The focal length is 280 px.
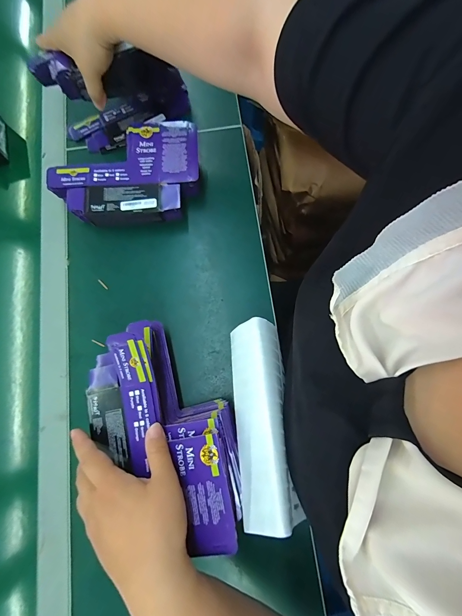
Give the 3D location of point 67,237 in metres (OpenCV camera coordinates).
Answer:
(-0.251, -0.108, 0.422)

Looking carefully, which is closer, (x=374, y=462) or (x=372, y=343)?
(x=374, y=462)

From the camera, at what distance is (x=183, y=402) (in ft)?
1.210

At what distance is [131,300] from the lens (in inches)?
15.91

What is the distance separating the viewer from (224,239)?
1.394ft

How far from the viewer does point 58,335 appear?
40.2 cm

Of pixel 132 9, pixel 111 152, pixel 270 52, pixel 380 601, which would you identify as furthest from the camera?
pixel 111 152

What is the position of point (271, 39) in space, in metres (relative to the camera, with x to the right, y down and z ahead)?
(0.034, -0.225, 0.231)

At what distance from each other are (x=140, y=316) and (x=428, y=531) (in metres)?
0.362

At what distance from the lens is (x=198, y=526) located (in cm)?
26.0

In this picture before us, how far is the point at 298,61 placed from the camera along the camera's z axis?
22.0 centimetres

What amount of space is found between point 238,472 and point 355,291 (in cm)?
22.2

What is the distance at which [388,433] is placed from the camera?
7.36 inches

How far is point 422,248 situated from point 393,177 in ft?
0.175

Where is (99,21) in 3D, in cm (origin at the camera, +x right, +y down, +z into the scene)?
(-14.8, -32.2, 30.9)

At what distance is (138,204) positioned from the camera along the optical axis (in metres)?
0.389

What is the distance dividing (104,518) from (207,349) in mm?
211

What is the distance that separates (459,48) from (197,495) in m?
0.372

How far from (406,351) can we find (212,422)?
0.191 meters

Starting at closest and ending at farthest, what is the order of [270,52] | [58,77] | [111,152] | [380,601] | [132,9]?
[380,601] → [270,52] → [132,9] → [58,77] → [111,152]

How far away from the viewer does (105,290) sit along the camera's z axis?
0.410 meters

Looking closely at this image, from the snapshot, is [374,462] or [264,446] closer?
[374,462]

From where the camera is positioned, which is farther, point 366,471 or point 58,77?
point 58,77
